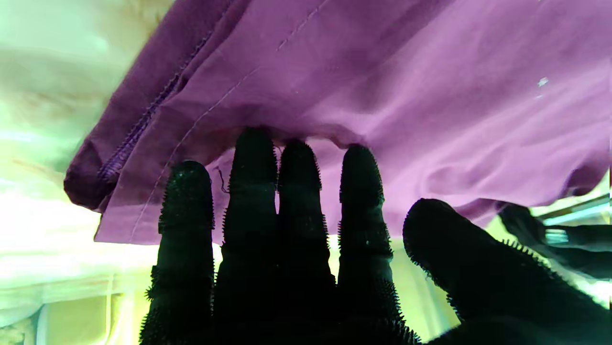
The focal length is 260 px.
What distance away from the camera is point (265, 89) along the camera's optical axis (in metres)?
0.09

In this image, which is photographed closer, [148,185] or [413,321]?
[148,185]

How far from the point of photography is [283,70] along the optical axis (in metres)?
0.08

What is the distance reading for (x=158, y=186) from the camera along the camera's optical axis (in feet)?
0.41

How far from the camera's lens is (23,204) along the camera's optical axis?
13.7 cm

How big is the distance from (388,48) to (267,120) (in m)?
0.05

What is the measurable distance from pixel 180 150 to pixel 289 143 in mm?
45

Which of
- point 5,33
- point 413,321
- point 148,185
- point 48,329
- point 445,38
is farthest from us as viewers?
point 413,321

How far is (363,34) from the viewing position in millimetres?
77

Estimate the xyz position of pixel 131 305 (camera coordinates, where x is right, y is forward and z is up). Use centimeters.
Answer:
(-33.8, 51.4, -25.8)

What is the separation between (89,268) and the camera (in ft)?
0.93

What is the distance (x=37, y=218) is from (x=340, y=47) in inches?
7.76

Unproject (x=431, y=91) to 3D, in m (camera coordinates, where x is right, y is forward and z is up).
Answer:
(0.052, 0.104, 0.034)

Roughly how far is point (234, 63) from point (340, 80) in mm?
36

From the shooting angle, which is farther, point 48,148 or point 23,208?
point 23,208

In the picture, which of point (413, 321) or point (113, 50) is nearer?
point (113, 50)

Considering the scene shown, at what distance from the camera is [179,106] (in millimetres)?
90

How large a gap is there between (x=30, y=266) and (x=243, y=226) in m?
0.27

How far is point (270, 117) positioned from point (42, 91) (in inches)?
2.80

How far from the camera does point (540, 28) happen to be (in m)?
0.09

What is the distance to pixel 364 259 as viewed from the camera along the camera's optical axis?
96 millimetres

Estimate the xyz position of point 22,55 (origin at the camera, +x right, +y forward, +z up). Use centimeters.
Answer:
(-7.5, 6.9, 3.2)

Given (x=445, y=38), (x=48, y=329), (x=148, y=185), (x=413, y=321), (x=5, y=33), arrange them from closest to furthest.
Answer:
(x=5, y=33)
(x=445, y=38)
(x=148, y=185)
(x=48, y=329)
(x=413, y=321)
